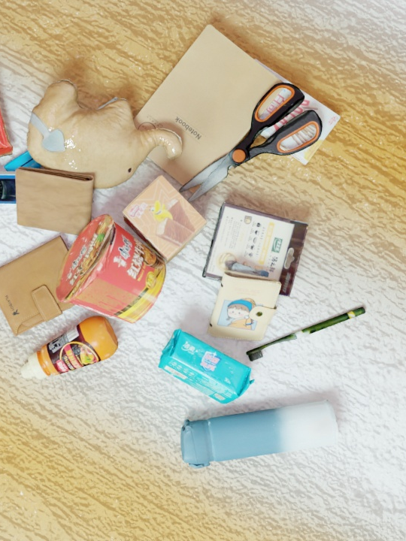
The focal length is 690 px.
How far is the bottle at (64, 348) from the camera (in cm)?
100.9
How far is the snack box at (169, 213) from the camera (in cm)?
99.7
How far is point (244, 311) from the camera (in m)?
0.975
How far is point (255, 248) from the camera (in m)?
0.982
